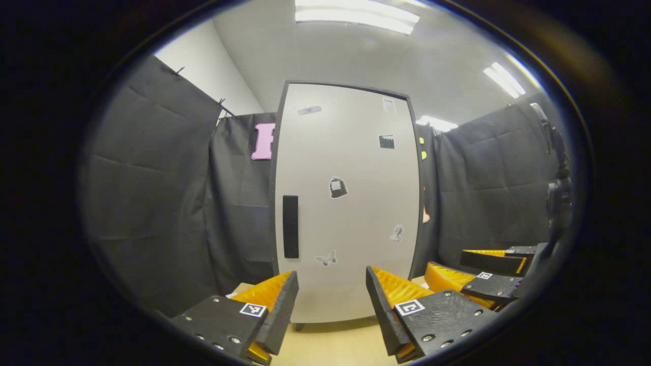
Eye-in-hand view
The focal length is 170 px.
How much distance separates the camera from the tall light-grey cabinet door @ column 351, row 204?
~37.1 cm
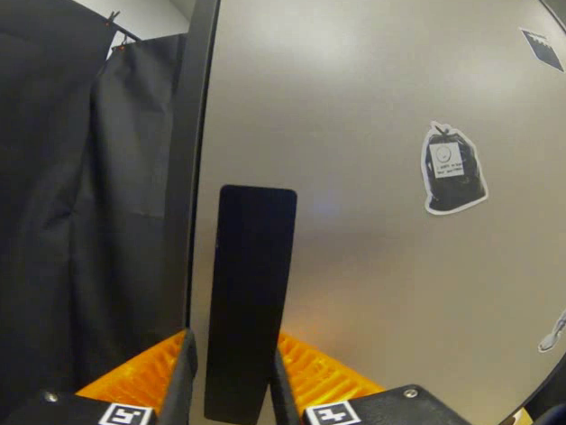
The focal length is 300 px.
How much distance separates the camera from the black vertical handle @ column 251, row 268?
~10.8 cm
